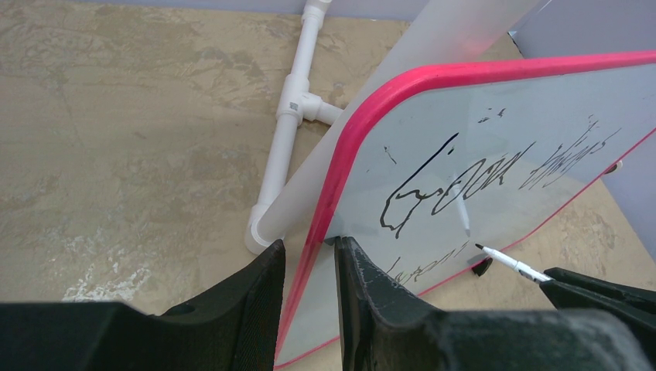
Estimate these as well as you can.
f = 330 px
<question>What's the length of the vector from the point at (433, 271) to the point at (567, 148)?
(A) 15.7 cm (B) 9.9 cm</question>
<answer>(A) 15.7 cm</answer>
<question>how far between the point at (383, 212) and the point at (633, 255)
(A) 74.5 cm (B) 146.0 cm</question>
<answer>(A) 74.5 cm</answer>
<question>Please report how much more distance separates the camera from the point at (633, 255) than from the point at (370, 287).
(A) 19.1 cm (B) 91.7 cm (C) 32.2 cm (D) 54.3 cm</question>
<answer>(D) 54.3 cm</answer>
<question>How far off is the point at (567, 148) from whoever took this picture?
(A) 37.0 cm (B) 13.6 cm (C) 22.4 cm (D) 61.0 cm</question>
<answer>(C) 22.4 cm</answer>
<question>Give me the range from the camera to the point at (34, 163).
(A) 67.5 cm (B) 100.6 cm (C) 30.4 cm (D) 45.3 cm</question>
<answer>(C) 30.4 cm</answer>
